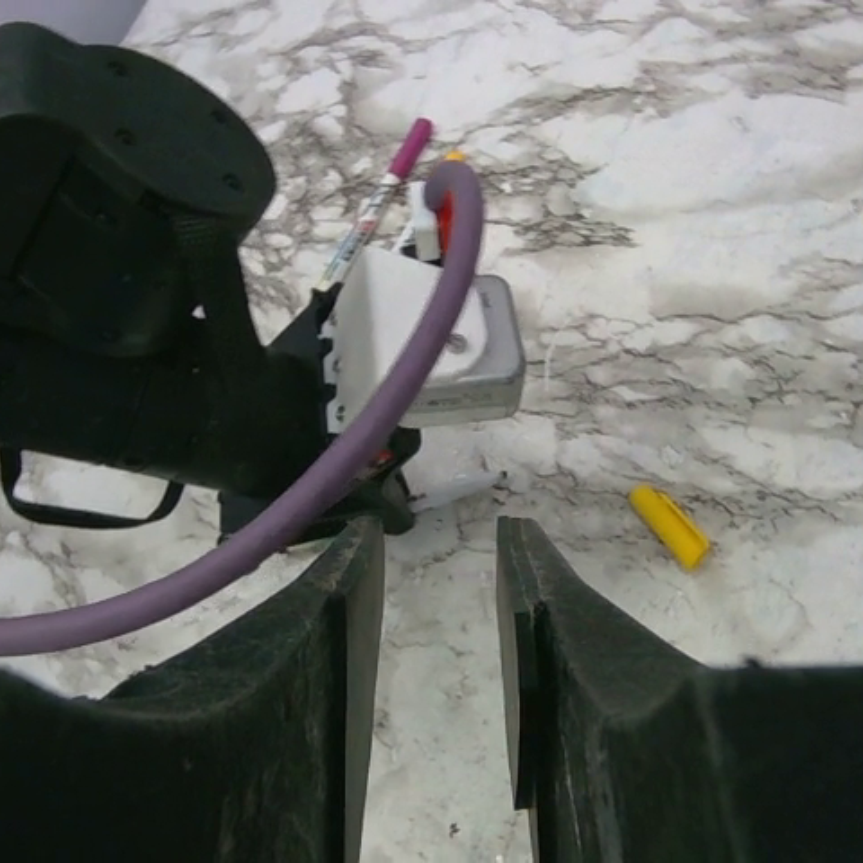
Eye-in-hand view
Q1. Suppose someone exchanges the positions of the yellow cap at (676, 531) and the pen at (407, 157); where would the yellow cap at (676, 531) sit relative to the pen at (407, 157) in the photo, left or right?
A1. left

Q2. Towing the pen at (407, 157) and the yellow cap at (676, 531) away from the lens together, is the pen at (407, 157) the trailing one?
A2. no

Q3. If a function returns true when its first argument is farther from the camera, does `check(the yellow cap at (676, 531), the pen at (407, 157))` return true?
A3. no

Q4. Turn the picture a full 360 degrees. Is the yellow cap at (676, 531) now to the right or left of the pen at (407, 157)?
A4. right

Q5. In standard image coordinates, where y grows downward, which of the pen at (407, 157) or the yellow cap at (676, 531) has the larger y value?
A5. the yellow cap

